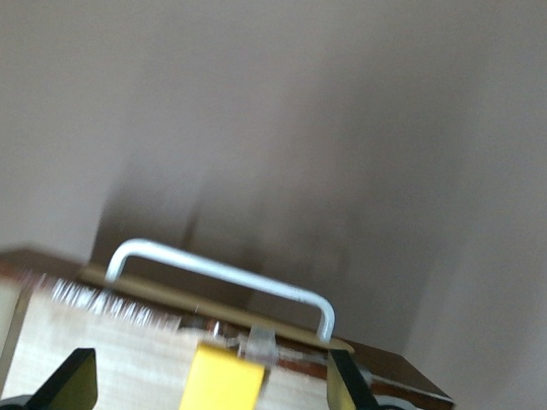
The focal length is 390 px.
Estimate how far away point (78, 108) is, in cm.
41.5
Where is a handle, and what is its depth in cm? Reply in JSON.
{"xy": [136, 247], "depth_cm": 30.1}
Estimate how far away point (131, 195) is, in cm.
42.2
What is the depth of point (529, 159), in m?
0.42
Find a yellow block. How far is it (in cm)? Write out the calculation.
Position in the image: (224, 383)
Edge pixels: (186, 380), (256, 399)
Apparent size = sqrt((256 - 186)^2 + (399 - 380)^2) = 73 px
True size ≈ 5.2 cm
Distance from the camera = focal length * true size / apparent size = 390 * 5.2 / 73 = 27.8 cm
